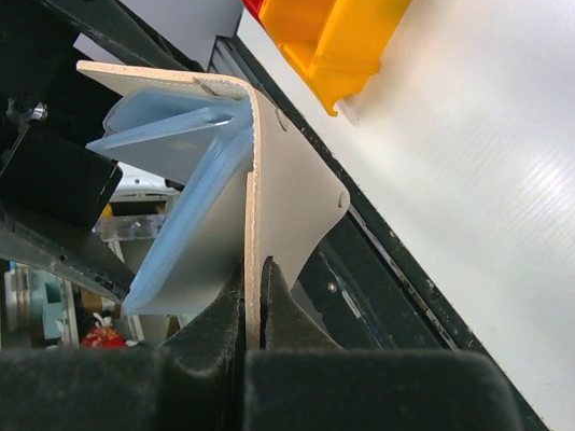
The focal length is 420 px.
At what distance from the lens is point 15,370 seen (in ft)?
0.11

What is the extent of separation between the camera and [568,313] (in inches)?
11.21

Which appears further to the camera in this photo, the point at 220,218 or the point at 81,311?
the point at 81,311

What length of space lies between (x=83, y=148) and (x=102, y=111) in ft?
0.07

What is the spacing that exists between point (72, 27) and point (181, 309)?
0.13 meters

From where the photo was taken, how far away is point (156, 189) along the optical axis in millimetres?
478

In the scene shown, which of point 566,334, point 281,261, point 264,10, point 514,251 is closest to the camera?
point 281,261

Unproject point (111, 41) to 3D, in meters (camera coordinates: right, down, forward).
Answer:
(-0.067, -0.066, 0.158)

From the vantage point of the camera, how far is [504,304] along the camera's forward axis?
0.32 meters

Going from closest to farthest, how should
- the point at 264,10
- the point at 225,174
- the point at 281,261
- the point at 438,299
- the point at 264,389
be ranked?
the point at 264,389
the point at 225,174
the point at 281,261
the point at 438,299
the point at 264,10

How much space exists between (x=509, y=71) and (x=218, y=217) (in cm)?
28.3

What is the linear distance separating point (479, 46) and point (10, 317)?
2367 mm

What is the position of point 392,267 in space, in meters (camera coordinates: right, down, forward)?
(0.103, 0.051, 0.418)

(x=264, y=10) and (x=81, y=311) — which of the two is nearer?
(x=264, y=10)

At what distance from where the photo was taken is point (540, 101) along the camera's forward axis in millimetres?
292

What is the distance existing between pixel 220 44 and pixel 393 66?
41.2cm

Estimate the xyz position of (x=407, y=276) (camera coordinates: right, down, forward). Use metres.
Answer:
(0.113, 0.058, 0.403)

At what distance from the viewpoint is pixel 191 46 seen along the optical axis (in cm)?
71.1

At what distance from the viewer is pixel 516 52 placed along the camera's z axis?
0.30 meters

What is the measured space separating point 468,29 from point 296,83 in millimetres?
241

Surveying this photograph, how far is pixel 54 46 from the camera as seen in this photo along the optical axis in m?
0.18

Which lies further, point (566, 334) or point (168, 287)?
point (566, 334)

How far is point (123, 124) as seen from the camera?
14.6 centimetres
